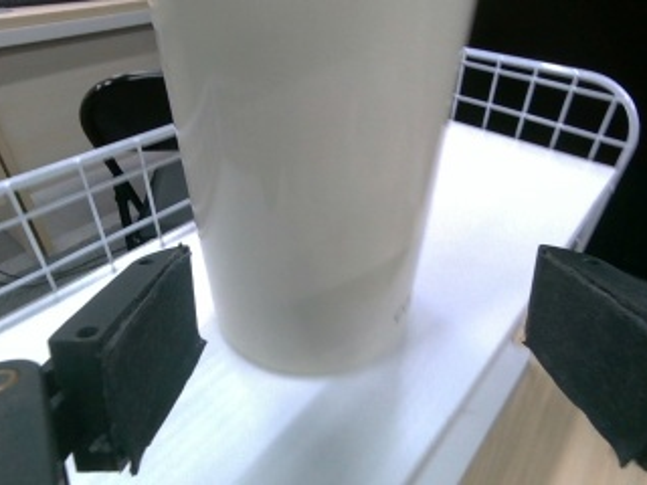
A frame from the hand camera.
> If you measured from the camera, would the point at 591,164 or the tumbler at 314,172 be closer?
the tumbler at 314,172
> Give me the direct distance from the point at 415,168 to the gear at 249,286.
not found
